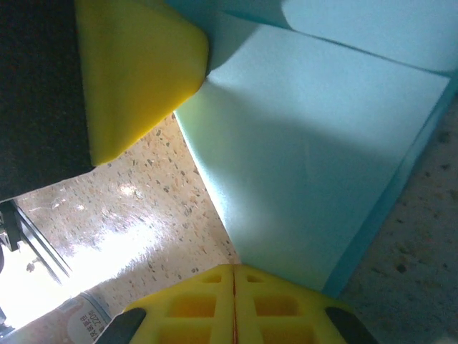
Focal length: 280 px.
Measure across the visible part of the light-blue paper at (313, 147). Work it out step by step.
Real size ≈ 6.0 cm
Edge pixels: (189, 147), (423, 147)
Size in the image = 423 - 189 = 234 px
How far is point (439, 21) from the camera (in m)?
0.046
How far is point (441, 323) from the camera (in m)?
0.062
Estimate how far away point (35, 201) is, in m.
0.225
